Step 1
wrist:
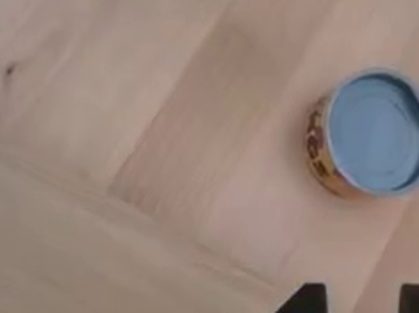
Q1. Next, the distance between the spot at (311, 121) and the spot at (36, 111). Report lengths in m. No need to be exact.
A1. 0.13 m

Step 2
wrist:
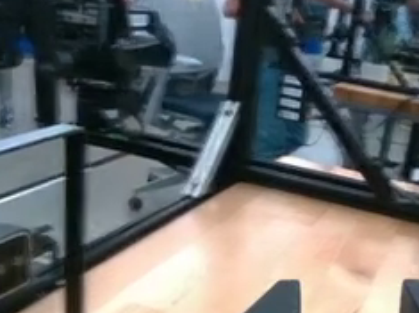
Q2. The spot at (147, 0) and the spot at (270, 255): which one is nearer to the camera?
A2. the spot at (270, 255)

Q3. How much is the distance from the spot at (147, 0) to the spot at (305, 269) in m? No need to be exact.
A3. 2.67 m

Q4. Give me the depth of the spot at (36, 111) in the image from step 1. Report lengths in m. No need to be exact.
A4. 0.28 m

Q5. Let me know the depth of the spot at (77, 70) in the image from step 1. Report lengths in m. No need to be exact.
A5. 0.29 m

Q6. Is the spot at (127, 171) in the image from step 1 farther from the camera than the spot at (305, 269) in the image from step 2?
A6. no

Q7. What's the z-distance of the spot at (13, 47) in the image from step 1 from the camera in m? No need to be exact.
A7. 0.29 m

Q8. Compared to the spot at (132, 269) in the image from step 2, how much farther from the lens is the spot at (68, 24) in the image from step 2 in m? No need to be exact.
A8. 0.27 m

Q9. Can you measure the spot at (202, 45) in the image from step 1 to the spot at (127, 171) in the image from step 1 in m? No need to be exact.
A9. 0.07 m

